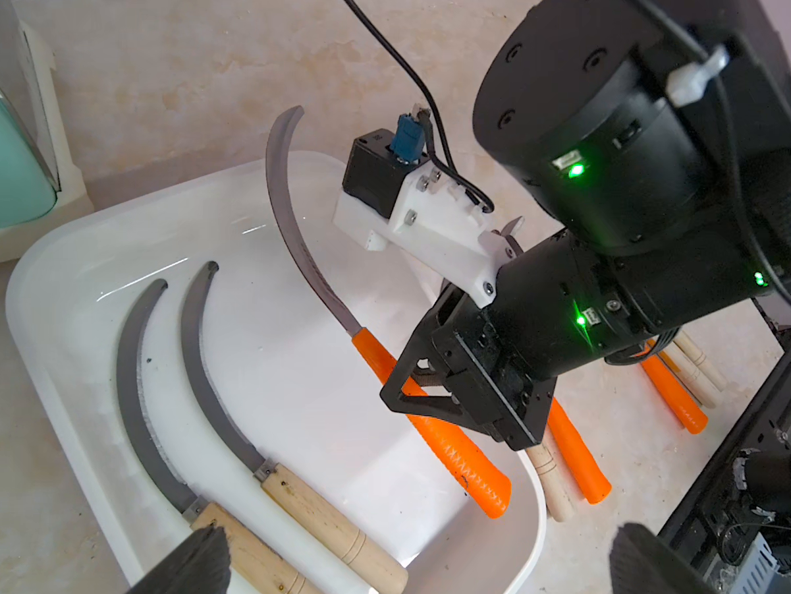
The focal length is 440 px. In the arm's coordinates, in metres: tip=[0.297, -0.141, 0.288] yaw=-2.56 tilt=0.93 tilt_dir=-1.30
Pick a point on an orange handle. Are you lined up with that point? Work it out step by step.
Orange handle: pixel (469, 465)
Spot straight below the gripper: (279, 515)
Gap right in the picture ≈ 0.101 m
Gap up in the picture ≈ 0.028 m
Picture right, in the arm's axes = (cos(yaw), sin(yaw)) = (cos(-2.56), sin(-2.56)) = (-0.836, -0.549)
Picture up, in the arm's axes = (-sin(yaw), cos(yaw)) = (0.549, -0.836)
Move = gap right * picture right + gap up * picture up = 0.101 * (-0.836, -0.549) + 0.028 * (0.549, -0.836) = (-0.069, -0.079) m
Target = tip + move = (0.297, -0.141) + (-0.069, -0.079) = (0.228, -0.220) m
Length of the move = sqrt((-0.069)^2 + (-0.079)^2) = 0.105 m
Lined up (within 0.02 m)? 0.105 >= 0.02, so no
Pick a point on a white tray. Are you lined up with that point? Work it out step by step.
White tray: pixel (294, 380)
Spot straight below the gripper: (279, 515)
Gap right in the picture ≈ 0.001 m
Gap up in the picture ≈ 0.095 m
Picture right, in the arm's axes = (cos(yaw), sin(yaw)) = (cos(-2.56), sin(-2.56)) = (-0.836, -0.549)
Picture up, in the arm's axes = (-sin(yaw), cos(yaw)) = (0.549, -0.836)
Move = gap right * picture right + gap up * picture up = 0.001 * (-0.836, -0.549) + 0.095 * (0.549, -0.836) = (0.051, -0.080) m
Target = tip + move = (0.297, -0.141) + (0.051, -0.080) = (0.348, -0.221) m
Length of the move = sqrt(0.051^2 + (-0.080)^2) = 0.095 m
Lined up (within 0.02 m)? 0.095 >= 0.02, so no
